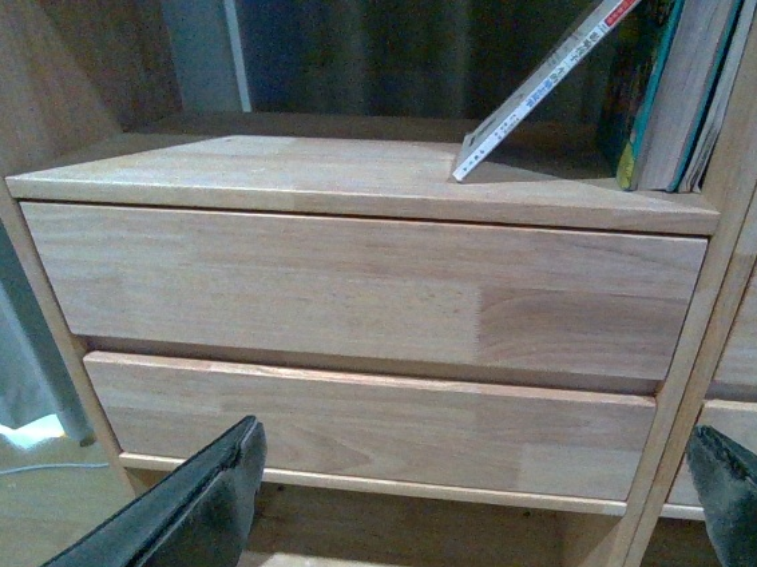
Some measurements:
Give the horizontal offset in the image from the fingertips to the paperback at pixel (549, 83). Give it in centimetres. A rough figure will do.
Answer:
8 cm right, approximately.
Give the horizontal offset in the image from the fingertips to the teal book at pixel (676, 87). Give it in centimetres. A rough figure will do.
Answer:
17 cm right, approximately.
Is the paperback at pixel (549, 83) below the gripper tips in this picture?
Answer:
No.
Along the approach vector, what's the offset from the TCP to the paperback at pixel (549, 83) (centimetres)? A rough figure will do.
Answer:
Close to 33 cm.
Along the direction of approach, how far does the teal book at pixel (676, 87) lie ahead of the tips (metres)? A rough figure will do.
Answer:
Estimated 0.33 m.
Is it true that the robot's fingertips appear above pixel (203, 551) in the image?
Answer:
Yes.
